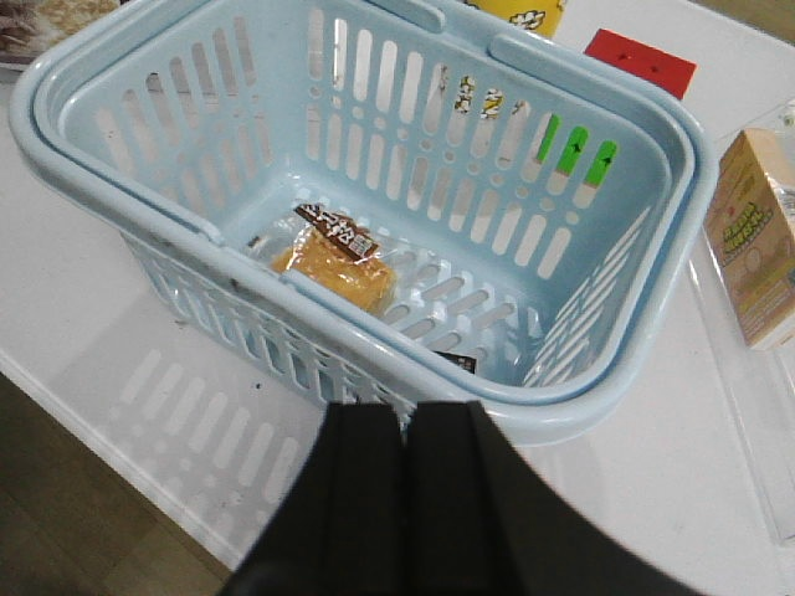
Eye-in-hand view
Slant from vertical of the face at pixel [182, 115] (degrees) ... 5
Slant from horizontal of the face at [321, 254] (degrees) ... 28
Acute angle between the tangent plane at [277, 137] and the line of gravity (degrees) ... 3
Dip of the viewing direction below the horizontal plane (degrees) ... 57
